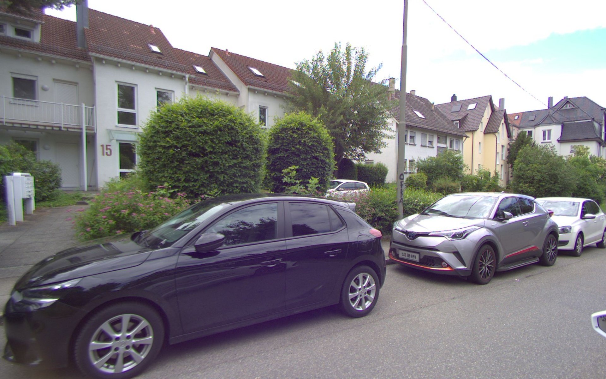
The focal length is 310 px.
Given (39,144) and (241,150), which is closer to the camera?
(241,150)

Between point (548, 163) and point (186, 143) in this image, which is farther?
point (548, 163)

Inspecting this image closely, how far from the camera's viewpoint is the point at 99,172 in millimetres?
14699

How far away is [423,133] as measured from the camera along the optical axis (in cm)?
3351

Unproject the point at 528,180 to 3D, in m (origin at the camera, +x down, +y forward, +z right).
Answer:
(-0.79, 22.88, 16.47)

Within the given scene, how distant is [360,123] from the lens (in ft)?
69.1

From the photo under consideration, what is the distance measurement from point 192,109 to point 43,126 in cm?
1231

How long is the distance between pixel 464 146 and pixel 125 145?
41920 mm

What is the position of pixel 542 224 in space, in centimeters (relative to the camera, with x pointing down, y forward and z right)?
(65, 655, 500)

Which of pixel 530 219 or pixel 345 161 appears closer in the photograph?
pixel 530 219

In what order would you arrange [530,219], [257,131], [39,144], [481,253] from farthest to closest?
[39,144], [257,131], [530,219], [481,253]

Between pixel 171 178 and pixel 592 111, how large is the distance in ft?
226

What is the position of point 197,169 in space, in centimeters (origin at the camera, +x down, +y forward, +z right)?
(-47, 682, -238)

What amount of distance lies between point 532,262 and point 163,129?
825cm

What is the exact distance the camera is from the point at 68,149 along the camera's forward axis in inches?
605

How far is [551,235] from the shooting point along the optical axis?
6830mm

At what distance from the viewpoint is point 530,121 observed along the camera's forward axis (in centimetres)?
5527

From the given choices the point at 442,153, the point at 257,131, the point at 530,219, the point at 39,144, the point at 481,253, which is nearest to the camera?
the point at 481,253

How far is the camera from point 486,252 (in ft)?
17.9

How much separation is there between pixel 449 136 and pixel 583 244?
31.4m

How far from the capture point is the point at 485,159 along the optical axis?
4543 cm

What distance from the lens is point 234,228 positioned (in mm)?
4444

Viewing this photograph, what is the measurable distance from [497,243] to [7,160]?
12.7 metres
